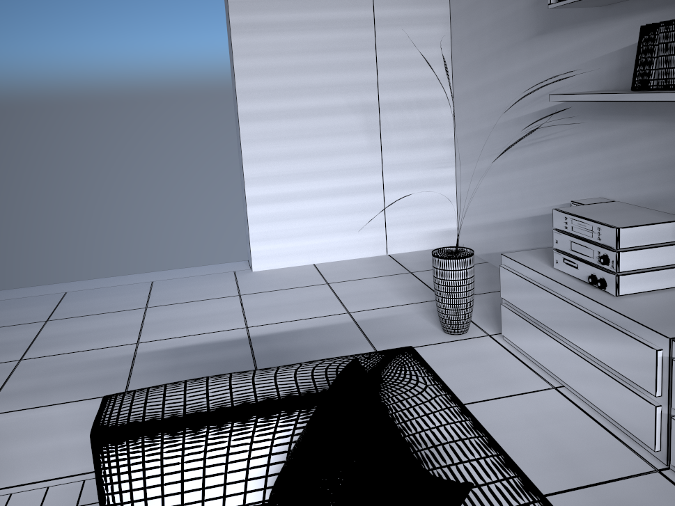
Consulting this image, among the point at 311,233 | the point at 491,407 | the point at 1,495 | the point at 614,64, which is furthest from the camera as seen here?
the point at 311,233

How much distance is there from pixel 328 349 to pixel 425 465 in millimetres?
1947

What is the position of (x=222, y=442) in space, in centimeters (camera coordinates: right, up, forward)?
(-28, -46, 155)

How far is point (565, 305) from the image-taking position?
2.54m

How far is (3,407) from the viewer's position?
284cm

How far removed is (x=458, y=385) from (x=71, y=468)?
1577 millimetres

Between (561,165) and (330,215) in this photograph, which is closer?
(561,165)

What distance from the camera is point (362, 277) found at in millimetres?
4360

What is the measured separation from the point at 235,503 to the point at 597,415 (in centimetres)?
153

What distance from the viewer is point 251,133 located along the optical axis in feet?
14.5

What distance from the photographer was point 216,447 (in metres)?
1.55

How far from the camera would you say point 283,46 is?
4323mm

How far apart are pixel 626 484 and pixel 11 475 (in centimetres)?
213

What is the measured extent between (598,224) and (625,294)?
282 millimetres

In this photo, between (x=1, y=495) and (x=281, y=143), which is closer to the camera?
(x=1, y=495)

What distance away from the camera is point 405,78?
458cm

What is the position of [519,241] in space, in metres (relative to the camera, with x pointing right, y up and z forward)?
(1.18, 0.08, 4.02)

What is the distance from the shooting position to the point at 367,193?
473cm

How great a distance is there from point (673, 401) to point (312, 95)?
10.5ft

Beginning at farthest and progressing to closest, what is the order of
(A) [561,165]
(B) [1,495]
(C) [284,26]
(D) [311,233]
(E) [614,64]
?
(D) [311,233], (C) [284,26], (A) [561,165], (E) [614,64], (B) [1,495]

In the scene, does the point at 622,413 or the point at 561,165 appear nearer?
the point at 622,413

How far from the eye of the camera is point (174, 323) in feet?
12.2

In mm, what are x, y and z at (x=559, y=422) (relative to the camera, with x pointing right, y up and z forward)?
(848, -641, 2429)
